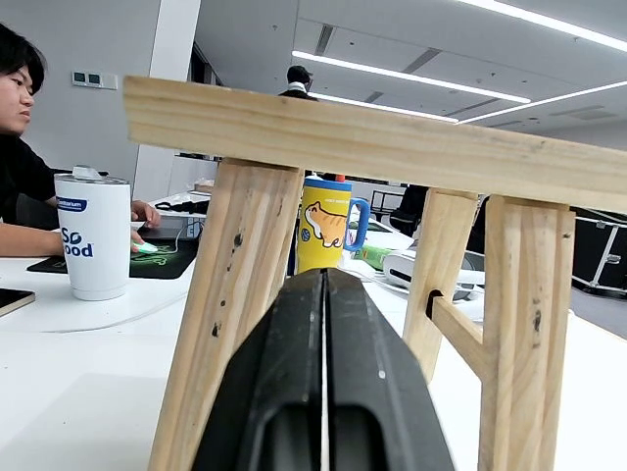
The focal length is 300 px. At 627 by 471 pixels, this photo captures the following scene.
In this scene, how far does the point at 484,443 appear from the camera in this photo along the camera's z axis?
0.538ft

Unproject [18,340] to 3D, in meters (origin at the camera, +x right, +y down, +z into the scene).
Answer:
(-0.327, 0.090, 0.317)

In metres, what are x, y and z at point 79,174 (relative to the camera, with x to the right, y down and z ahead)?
(-0.303, -0.104, 0.375)

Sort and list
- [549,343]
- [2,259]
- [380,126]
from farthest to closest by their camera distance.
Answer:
[2,259]
[549,343]
[380,126]

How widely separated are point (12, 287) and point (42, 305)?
0.300ft

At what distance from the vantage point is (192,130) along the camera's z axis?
11.6cm

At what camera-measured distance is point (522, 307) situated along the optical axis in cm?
14.9

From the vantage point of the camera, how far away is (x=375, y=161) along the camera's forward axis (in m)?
0.121

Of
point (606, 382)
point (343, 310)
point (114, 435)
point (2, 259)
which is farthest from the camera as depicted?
point (2, 259)

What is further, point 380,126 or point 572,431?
point 572,431

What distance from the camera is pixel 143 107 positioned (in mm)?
113

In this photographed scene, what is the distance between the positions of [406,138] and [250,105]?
62mm

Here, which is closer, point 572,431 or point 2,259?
point 572,431

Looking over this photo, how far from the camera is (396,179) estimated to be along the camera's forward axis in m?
0.124

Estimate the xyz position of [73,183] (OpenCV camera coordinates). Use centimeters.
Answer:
(-31.2, -9.2, 37.8)

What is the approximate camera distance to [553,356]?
15.1cm

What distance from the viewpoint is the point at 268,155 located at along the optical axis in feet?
0.392

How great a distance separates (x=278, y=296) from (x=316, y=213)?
415 mm

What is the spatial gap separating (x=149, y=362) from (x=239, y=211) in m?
0.263

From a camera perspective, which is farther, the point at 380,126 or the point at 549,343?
the point at 549,343

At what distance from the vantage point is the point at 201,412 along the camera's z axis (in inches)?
5.67

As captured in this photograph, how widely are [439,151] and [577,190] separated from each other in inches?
2.47

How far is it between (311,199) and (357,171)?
0.369 m
